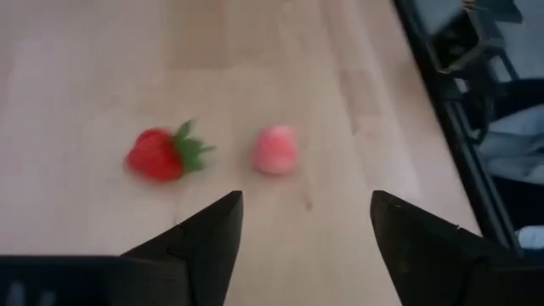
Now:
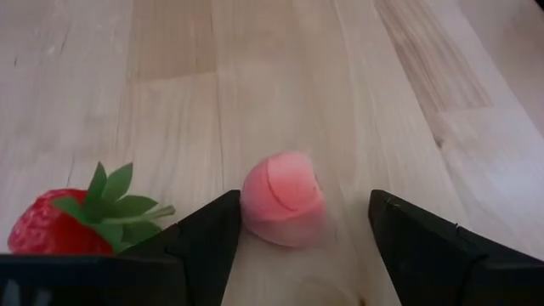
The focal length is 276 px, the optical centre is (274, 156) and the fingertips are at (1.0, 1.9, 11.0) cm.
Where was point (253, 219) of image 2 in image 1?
[257, 160]
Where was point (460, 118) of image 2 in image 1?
[366, 120]
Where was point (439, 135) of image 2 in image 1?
[355, 128]
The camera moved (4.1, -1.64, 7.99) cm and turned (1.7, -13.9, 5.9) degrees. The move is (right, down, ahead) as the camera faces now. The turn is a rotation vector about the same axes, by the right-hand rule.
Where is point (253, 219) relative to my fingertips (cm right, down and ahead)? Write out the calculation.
Match in image 1: (257, 160)
Lens distortion: small
With the camera's turn undone = (257, 160) rotated by (-1.7, 13.9, -5.9) degrees = (325, 167)
Shift in x = 325 − 253 = 72 px
Pixels from centre = 325 − 274 = 51 px
Depth = (focal length × move right − pixels from centre × move ahead) / shift = (276 × 4.1 − 51 × 7.99) / 72 = (1131.6 − 407.49) / 72 = 724.11 / 72 = 10.1 cm
Right of the camera = (x − centre x) × depth / focal length = (253 − 274) × 10.1 / 276 = -0.8 cm
Down from the camera = (y − centre y) × depth / focal length = (219 − 156) × 10.1 / 276 = 2.3 cm
From the fingertips = (right, down, depth) − fingertips = (-0.8, 2.3, 10.1) − (1.0, 1.9, 11.0) = (-1.8, 0.4, -0.9) cm
Between the fingers? yes
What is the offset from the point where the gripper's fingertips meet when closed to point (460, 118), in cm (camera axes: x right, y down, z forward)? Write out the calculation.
Match in image 1: (366, 120)
Lens distortion: small
With the camera's turn undone = (366, 120) rotated by (-1.7, 13.9, -5.9) degrees = (443, 110)
Shift in x = 443 − 460 = -17 px
Pixels from centre = 443 − 274 = 169 px
Depth = (focal length × move right − pixels from centre × move ahead) / shift = (276 × 4.1 − 169 × 7.99) / (-17) = (1131.6 − 1350.31) / (-17) = -218.71 / (-17) = 12.9 cm
Right of the camera = (x − centre x) × depth / focal length = (460 − 274) × 12.9 / 276 = 8.7 cm
Down from the camera = (y − centre y) × depth / focal length = (118 − 156) × 12.9 / 276 = -1.8 cm
From the fingertips = (right, down, depth) − fingertips = (8.7, -1.8, 12.9) − (1.0, 1.9, 11.0) = (7.7, -3.7, 1.9) cm
Between the fingers? no
